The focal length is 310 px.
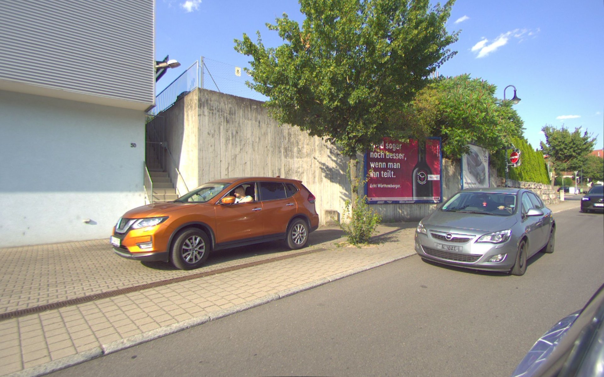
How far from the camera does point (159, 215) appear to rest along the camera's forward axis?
17.5ft

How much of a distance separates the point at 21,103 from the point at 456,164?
15554 millimetres

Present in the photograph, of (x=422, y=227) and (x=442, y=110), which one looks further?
(x=442, y=110)

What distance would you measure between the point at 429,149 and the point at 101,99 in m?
12.2

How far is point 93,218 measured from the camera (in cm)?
941

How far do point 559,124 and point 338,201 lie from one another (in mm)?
33609

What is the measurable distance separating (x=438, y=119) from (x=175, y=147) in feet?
36.7

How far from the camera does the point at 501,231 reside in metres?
5.39

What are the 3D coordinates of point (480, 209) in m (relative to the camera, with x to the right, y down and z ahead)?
(4.16, 0.53, 7.10)

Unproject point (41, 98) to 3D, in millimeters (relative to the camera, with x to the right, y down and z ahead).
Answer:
(-7124, -2302, 8680)

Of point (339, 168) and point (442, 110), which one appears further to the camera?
point (442, 110)

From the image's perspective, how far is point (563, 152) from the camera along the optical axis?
104 ft

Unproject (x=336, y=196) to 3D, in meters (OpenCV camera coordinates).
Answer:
(1.48, 0.45, 12.14)

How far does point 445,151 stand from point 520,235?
30.9 feet

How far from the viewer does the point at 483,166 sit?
15792 millimetres

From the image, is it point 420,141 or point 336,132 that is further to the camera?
point 420,141

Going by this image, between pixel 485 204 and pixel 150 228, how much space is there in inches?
271

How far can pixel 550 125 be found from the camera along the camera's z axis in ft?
108

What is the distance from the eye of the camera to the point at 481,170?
15.5 meters

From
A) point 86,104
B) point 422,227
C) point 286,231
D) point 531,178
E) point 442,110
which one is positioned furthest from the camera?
point 531,178

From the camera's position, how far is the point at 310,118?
784cm

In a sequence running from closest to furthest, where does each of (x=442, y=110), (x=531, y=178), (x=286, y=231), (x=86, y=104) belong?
(x=286, y=231), (x=86, y=104), (x=442, y=110), (x=531, y=178)

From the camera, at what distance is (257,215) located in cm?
645
